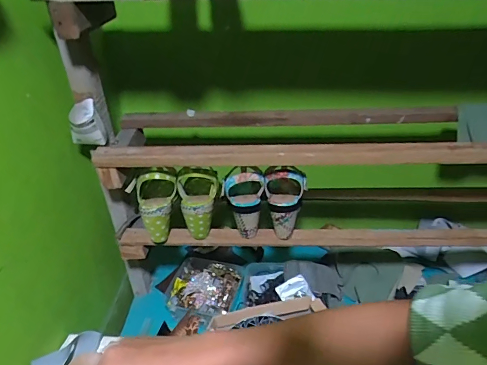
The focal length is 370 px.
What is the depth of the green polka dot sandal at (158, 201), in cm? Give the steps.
Opposite edges: (156, 167), (159, 243)
True size ≈ 15.2 cm
Size in the image = √((159 - 156)² + (243 - 167)²) = 76 px
Distance from the camera = focal length · true size / size in the image = 370 · 15.2 / 76 = 74.0 cm
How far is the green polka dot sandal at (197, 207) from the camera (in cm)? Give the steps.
Opposite edges: (197, 167), (197, 239)
True size ≈ 14.6 cm
Size in the image = 239 - 167 = 72 px
Distance from the camera = focal length · true size / size in the image = 370 · 14.6 / 72 = 75.0 cm
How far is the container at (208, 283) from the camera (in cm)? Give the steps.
Opposite edges: (170, 286), (239, 286)
True size ≈ 16.8 cm
Size in the image = 239 - 170 = 69 px
Distance from the camera = focal length · true size / size in the image = 370 · 16.8 / 69 = 90.1 cm
